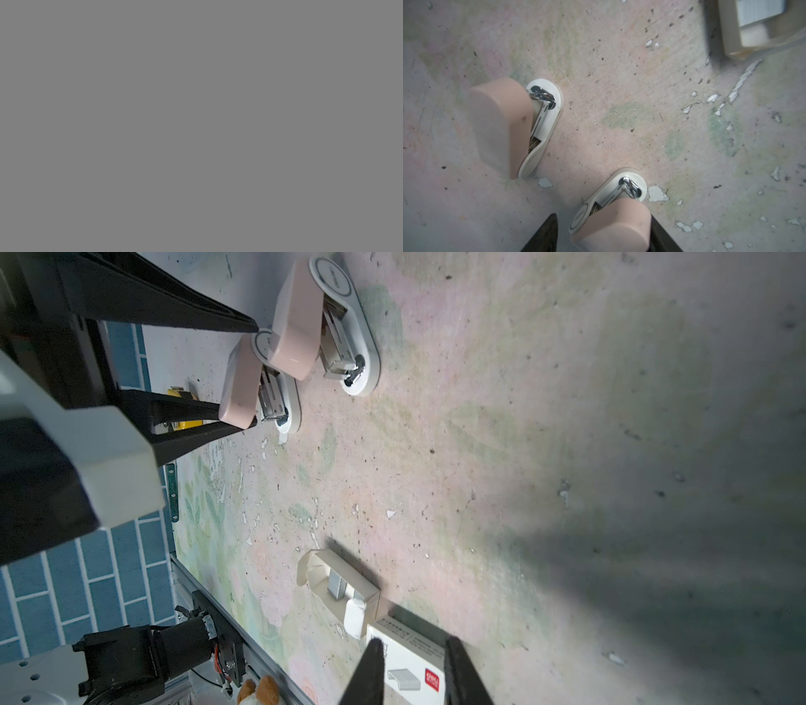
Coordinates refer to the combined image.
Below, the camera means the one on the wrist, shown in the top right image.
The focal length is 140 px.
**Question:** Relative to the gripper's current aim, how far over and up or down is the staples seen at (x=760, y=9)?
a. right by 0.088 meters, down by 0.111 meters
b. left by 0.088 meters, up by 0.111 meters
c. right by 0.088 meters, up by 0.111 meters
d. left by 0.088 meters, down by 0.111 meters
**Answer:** c

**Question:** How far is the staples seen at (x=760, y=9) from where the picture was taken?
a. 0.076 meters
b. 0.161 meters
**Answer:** a

